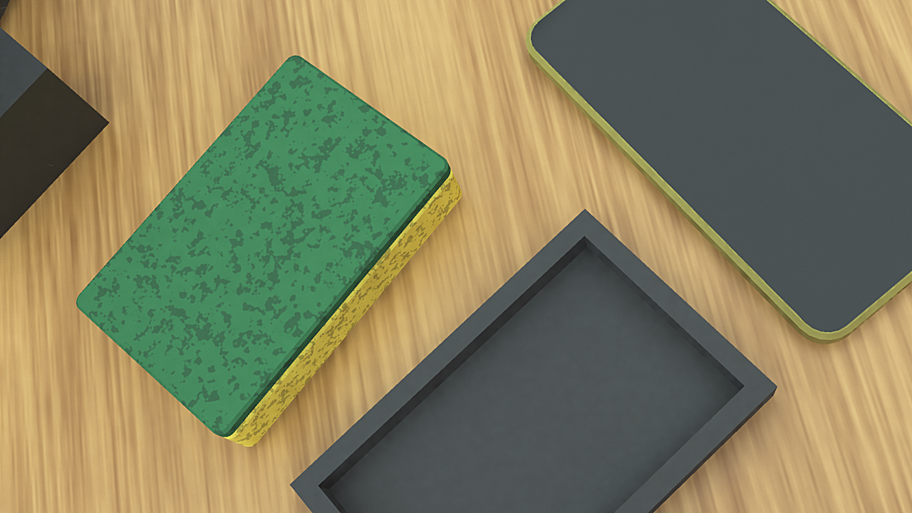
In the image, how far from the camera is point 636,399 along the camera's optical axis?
32.5 centimetres

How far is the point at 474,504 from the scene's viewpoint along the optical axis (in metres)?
0.324

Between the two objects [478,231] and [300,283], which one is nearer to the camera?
[300,283]

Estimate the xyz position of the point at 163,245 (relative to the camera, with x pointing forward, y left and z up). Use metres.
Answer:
(0.347, 0.097, 0.004)

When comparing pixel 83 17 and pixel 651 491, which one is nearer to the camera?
pixel 651 491

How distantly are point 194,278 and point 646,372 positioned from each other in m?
0.148

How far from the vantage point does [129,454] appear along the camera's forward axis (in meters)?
0.355

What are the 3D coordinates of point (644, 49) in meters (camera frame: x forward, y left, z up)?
(0.357, -0.064, 0.070)

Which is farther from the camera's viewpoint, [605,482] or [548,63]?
[548,63]

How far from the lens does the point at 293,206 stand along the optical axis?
0.343 meters

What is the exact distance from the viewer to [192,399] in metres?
0.328

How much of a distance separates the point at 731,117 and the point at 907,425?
0.110 metres

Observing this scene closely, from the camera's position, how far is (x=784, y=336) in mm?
325

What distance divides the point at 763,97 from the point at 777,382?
0.306ft

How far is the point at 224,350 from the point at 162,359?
0.021 m

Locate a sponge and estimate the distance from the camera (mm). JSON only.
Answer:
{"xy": [271, 250], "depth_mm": 339}

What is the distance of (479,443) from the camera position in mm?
330

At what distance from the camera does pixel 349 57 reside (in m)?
0.388
